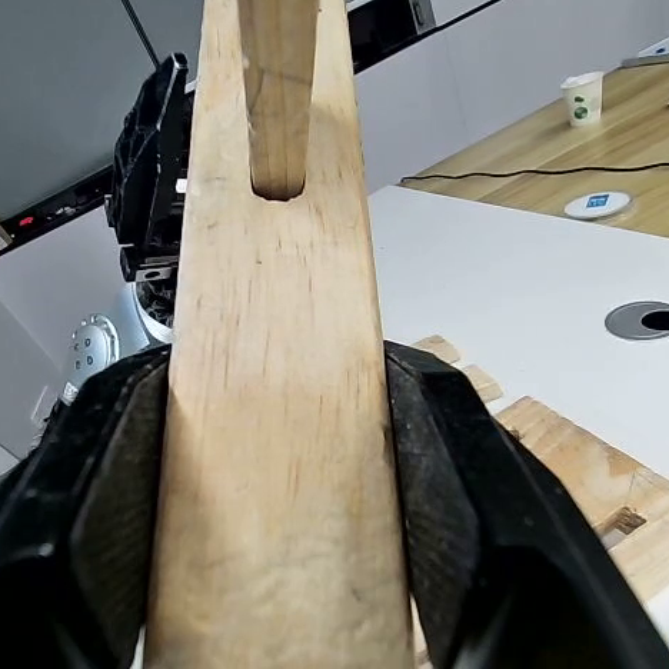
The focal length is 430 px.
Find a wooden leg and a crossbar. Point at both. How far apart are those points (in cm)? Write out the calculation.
Wooden leg: at (276, 269), depth ≈ 8.9 cm
Crossbar: at (283, 69), depth ≈ 7.5 cm
Gap in the image plane ≈ 3.2 cm
Depth gap = 8.9 - 7.5 = 1.4 cm
Distance = sqrt(gap in the image plane^2 + depth gap^2) = sqrt(3.2^2 + 1.4^2) = 3.5 cm
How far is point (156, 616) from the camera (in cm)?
6.7
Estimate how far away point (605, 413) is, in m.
0.345
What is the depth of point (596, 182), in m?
0.674
